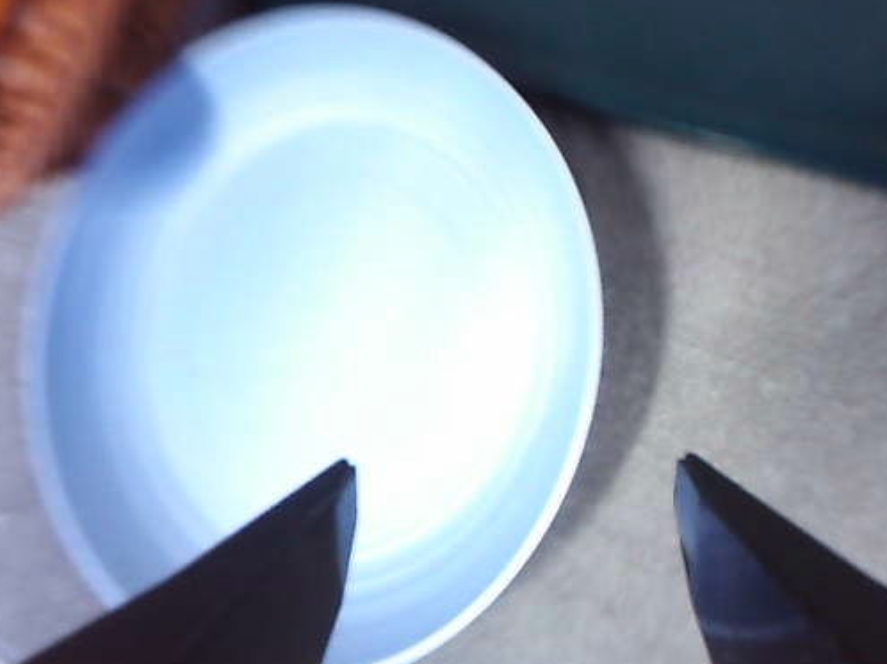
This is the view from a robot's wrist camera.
approach-axis distance from fingertips to the plate at (319,257):
153mm.
the plate at (319,257) left-right offset relative to the gripper:
Left: 67mm.
